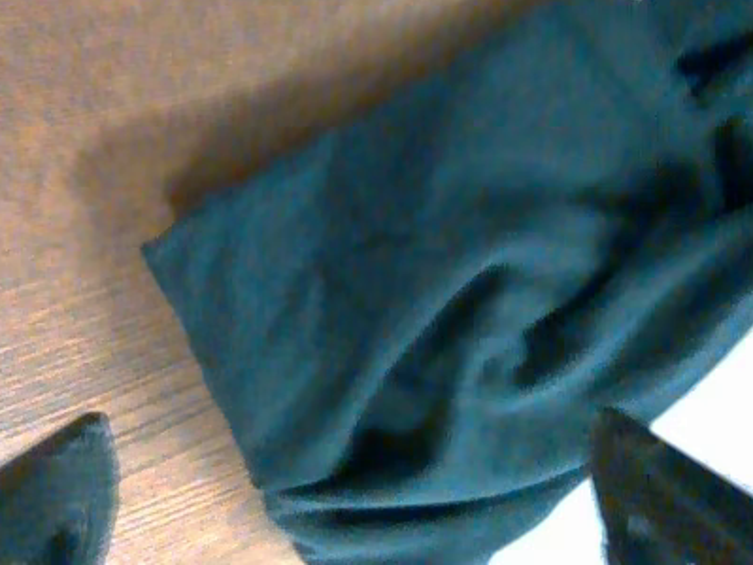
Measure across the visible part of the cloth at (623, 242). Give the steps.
True span ~ 12.6 cm
Endpoints: (499, 33), (703, 377)
Span in pixels = sqrt((703 - 499)**2 + (377 - 33)**2) = 400 px
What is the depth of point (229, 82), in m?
0.194
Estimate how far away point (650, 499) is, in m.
0.075
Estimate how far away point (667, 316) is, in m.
0.187
